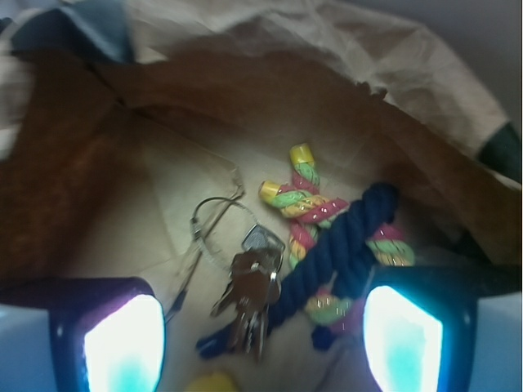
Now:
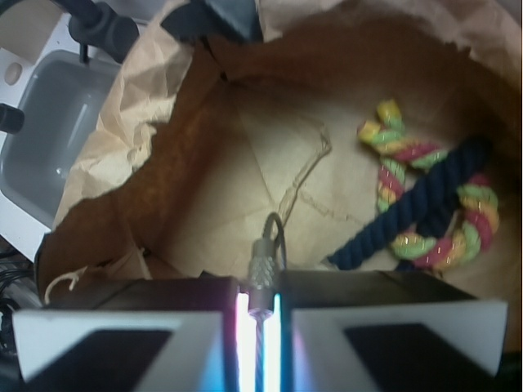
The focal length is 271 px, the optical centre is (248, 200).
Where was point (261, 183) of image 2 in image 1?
[162, 231]
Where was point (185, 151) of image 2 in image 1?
[71, 189]
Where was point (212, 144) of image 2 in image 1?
[107, 182]
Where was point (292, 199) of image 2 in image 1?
[197, 252]
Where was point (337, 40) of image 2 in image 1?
[246, 74]
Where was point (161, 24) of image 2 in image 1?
[1, 34]
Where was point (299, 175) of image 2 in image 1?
[207, 222]
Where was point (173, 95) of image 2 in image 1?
[16, 124]
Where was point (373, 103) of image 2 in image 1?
[288, 145]
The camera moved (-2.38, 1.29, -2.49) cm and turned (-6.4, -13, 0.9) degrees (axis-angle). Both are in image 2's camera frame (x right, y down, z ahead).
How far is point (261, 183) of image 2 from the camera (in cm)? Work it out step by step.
In image 1: (162, 231)
Lens distortion: small
Corrected for the turn = (162, 231) rotated by (6.4, 13, -0.9) degrees = (227, 201)
Shift in x = 227 − 261 = -34 px
Pixels from centre = 227 − 248 = -21 px
Depth = (focal length × move right − pixels from centre × move ahead) / shift = (271 × (-2.38) − (-21) × (-2.49)) / (-34) = (-644.98 − 52.29) / (-34) = -697.27 / (-34) = 20.5 cm
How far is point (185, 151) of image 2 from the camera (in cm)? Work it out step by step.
In image 1: (71, 189)
Lens distortion: too large to triangulate
Estimated depth ≈ 21.4 cm
